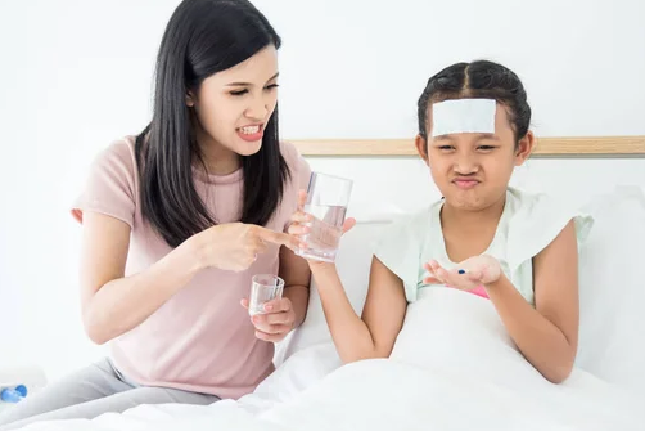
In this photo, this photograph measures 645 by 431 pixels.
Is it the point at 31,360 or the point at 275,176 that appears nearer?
the point at 275,176

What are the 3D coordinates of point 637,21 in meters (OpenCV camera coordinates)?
(0.71, -0.44, 1.58)

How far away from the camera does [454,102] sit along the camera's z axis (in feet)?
4.21

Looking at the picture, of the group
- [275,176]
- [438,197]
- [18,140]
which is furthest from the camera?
[18,140]

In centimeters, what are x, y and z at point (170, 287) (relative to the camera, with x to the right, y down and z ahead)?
(-26, 12, 120)

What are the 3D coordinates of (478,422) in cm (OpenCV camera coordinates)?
(20, 26, 89)

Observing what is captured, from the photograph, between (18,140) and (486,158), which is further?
(18,140)

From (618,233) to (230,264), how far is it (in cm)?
77

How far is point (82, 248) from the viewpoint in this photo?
1.30m

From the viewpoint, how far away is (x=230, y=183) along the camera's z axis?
141 cm

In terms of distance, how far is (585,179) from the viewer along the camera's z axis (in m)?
1.60

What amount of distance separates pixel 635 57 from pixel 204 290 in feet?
3.55

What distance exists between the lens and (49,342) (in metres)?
2.57

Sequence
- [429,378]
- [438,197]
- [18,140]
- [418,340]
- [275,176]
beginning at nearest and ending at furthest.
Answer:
[429,378]
[418,340]
[275,176]
[438,197]
[18,140]

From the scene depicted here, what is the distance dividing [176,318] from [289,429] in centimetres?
60

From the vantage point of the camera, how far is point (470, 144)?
4.25ft

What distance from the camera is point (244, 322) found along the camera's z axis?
4.62 ft

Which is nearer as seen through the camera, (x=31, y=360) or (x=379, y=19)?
(x=379, y=19)

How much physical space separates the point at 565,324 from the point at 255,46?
727 millimetres

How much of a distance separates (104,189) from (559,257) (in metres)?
0.83

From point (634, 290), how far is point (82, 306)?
3.35 feet

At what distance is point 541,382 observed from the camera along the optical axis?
1091 mm

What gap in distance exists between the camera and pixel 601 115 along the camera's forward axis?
1.62m
